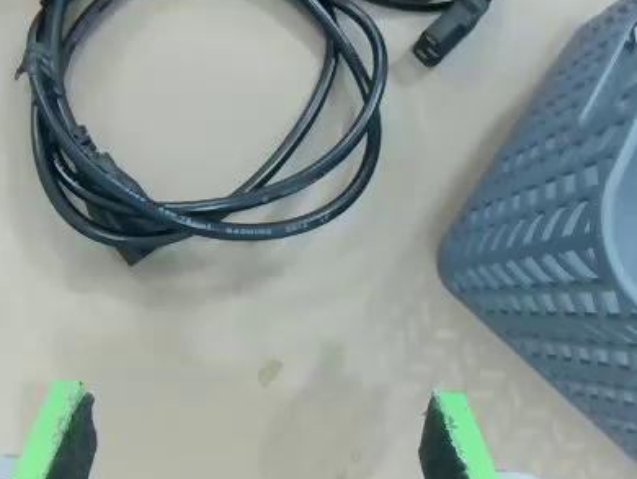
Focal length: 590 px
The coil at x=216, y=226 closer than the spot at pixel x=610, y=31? Yes
